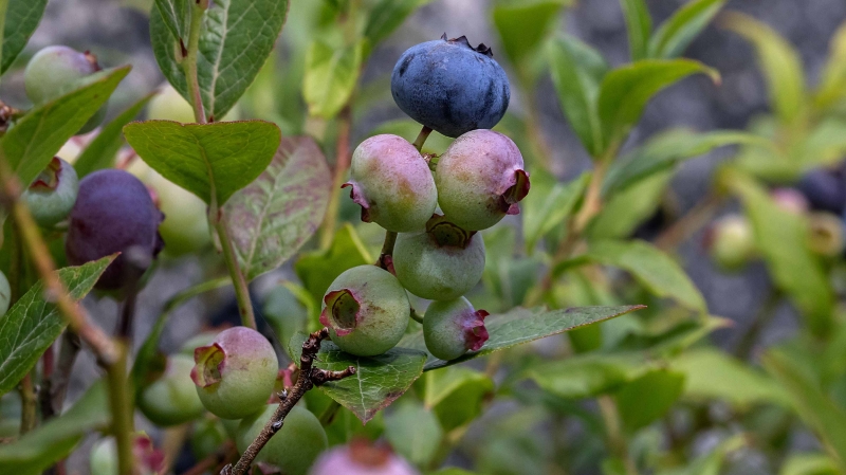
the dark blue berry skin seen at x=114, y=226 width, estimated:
1.2 centimetres
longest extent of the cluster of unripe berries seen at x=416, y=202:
3.4 centimetres
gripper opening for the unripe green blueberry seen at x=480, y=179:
1.1 centimetres
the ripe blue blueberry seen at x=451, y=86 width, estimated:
1.3 centimetres
